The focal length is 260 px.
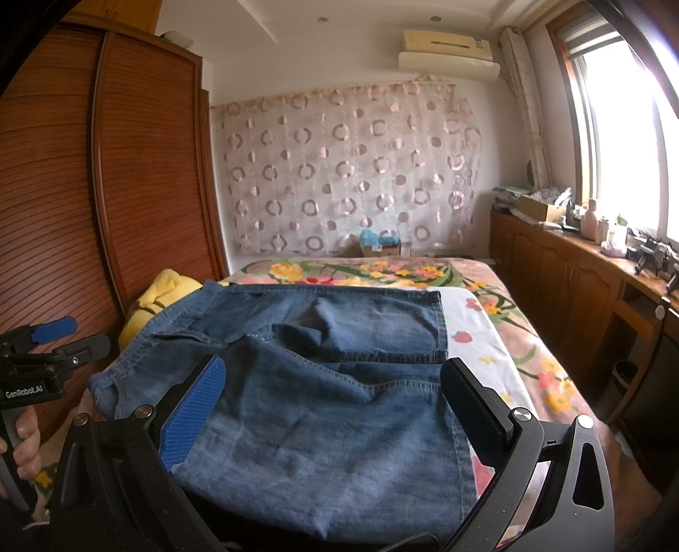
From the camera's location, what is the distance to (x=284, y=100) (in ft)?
5.87

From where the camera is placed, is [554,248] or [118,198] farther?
[554,248]

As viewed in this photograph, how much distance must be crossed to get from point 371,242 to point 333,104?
3.907ft

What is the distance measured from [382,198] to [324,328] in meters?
1.87

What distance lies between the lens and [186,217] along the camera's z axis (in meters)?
1.13

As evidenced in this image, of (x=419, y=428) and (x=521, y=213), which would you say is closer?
(x=419, y=428)

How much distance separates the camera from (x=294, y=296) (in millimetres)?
549

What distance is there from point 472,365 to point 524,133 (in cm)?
242.1

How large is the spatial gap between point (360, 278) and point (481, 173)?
148.6 cm

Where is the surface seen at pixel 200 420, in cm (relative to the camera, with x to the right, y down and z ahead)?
(-5.0, 5.3, 8.0)

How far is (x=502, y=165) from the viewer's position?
1.74 meters

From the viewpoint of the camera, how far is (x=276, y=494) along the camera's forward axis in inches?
6.62

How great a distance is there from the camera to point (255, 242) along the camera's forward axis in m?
2.31

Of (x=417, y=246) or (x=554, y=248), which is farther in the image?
(x=417, y=246)

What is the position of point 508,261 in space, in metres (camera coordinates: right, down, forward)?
(1.345, -0.153, 1.668)

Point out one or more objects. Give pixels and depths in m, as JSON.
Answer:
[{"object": "floral bedspread", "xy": [365, 272], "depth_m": 1.407}]

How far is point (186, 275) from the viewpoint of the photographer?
1.15 metres

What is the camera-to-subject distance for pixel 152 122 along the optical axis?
78.5 cm
